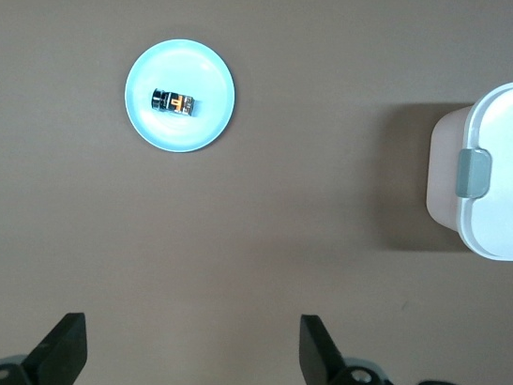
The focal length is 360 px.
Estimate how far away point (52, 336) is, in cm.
13.0
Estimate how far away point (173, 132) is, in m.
0.630
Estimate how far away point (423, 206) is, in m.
0.636
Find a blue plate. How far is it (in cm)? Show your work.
Location: (185, 67)
Endpoints: (179, 39), (179, 151)
Size in pixels = 151 − 39 = 112 px
Actual size ≈ 18.5 cm
Depth = focal length × actual size / size in pixels = 360 × 18.5 / 112 = 59.5 cm
